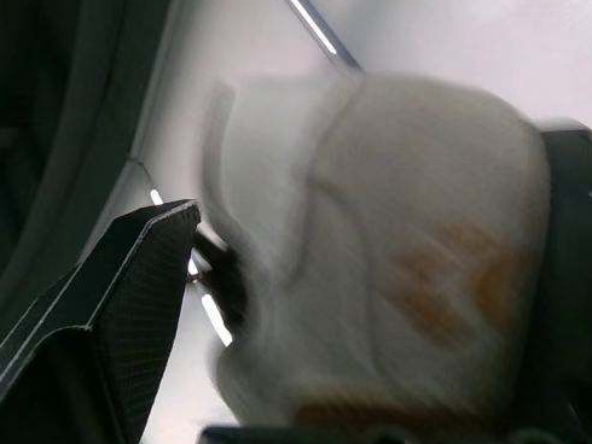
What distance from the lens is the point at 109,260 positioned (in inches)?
2.96

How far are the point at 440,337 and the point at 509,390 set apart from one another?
0.51 inches

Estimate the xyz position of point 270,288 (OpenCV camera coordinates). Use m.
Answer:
(-0.004, 0.010, 0.073)

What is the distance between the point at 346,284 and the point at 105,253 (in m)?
0.04

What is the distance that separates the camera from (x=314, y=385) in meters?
0.07

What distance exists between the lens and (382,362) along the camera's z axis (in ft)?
0.21

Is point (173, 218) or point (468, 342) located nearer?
point (468, 342)

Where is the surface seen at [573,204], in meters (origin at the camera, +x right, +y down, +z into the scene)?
(0.044, -0.003, 0.072)

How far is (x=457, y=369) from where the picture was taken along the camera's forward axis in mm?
64

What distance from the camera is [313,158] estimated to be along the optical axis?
0.07m

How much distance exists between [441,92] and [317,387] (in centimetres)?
5.2

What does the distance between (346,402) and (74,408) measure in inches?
1.48

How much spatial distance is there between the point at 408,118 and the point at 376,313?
3.2 centimetres

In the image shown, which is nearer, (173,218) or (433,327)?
(433,327)

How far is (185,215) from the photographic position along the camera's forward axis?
0.10m

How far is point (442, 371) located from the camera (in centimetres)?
6.5

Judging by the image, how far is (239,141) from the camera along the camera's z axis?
3.27 inches

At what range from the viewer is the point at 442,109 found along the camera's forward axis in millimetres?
76

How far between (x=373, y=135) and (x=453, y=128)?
0.042 ft

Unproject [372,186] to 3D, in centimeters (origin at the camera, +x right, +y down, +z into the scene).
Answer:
(1.2, -0.5, 7.1)
